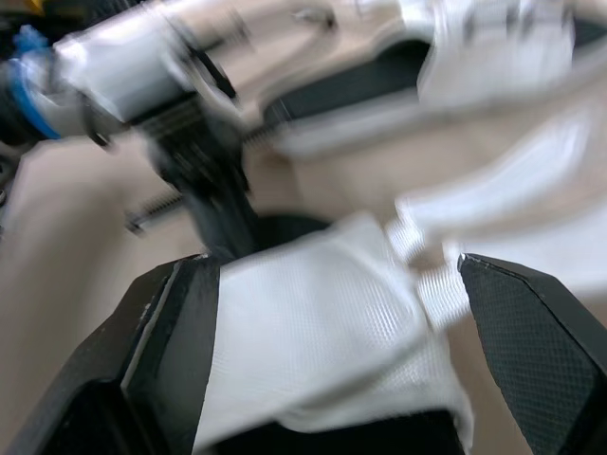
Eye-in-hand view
Input: Which is the more faraway one, the spot at x=211, y=238 or the spot at x=389, y=128? Tell me briefly.
Output: That would be the spot at x=389, y=128.
Input: Find the distance between the spot at x=533, y=87 and the camera. Tell me briefly.
Output: It's about 23.8 centimetres away.
Input: Now find how far the spot at x=495, y=373 is from the spot at x=533, y=87. Tell me briefly.
Output: Best guess: 22.6 centimetres.
Input: What is the Euclidean distance between the spot at x=211, y=238 and the spot at x=542, y=303? Tell me briefly.
Output: About 15.6 centimetres, straight-line.
Input: depth of the spot at x=73, y=72 relative to the spot at x=495, y=373, how much more
Tell me briefly.
Output: Around 6.4 centimetres deeper.
